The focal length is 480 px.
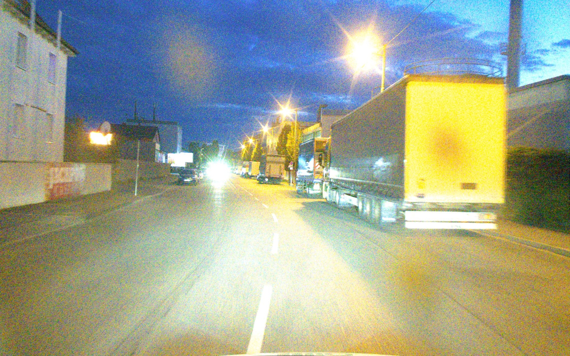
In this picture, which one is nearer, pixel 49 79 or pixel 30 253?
pixel 30 253

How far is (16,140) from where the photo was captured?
21.0m

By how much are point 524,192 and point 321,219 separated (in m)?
6.56

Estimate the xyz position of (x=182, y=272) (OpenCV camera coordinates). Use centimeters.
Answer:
(-167, 144, 745)

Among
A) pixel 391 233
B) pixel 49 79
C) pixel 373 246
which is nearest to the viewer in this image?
pixel 373 246

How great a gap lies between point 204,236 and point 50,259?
13.1ft

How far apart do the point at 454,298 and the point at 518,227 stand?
8854mm

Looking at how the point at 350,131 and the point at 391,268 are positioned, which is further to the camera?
the point at 350,131

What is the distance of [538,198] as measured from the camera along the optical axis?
1440 cm

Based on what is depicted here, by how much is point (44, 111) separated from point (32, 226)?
13.5 meters

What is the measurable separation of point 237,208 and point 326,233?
844cm

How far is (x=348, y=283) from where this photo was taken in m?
6.78

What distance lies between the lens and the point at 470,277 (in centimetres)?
732

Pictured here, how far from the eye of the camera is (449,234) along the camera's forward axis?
497 inches

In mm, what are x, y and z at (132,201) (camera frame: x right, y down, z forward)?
(-7337, 1186, 22381)

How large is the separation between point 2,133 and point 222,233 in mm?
12795

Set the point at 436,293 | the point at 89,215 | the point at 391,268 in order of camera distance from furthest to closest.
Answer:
the point at 89,215
the point at 391,268
the point at 436,293

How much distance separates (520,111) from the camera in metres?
17.1

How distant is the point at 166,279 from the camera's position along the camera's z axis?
6.93m

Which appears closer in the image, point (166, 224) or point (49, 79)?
point (166, 224)

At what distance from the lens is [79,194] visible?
877 inches

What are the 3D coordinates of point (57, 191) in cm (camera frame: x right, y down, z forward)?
(-935, 62, 1931)

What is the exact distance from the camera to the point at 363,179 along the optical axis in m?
17.3
